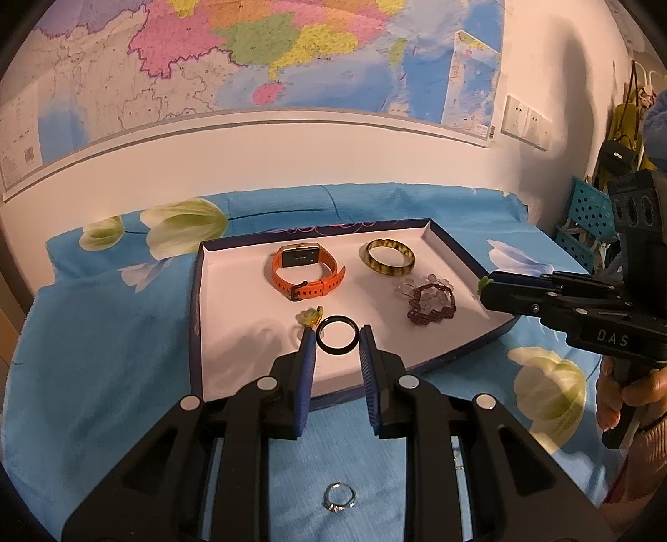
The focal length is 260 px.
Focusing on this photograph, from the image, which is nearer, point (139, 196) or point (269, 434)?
point (269, 434)

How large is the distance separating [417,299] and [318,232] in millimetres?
134

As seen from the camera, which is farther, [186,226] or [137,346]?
[186,226]

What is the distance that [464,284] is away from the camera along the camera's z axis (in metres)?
0.28

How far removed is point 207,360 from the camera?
0.576 feet

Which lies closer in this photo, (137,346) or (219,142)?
(137,346)

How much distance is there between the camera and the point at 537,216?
0.63 m

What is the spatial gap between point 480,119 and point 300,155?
1.143 feet

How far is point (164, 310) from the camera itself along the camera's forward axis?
20.4cm

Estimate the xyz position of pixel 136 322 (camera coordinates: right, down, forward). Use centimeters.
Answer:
(-19.1, 5.2, 18.7)

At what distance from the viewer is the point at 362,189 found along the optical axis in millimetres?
370

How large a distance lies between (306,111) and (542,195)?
74.2 centimetres

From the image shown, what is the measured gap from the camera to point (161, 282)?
0.751ft

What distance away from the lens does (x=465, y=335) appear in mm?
223

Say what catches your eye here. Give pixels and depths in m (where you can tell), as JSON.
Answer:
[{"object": "dark blue tray", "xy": [196, 300], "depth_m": 0.193}, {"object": "yellow-brown bangle", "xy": [390, 257]}, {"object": "silver ring", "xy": [340, 496]}, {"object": "dark beaded bracelet", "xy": [432, 307]}, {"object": "orange watch", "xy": [307, 271], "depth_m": 0.270}, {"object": "black ring", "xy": [337, 336]}]

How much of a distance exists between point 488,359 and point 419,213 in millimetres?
278

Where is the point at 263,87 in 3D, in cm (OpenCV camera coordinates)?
(-8.7, -21.8, 24.5)

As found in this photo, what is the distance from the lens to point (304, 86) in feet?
0.85
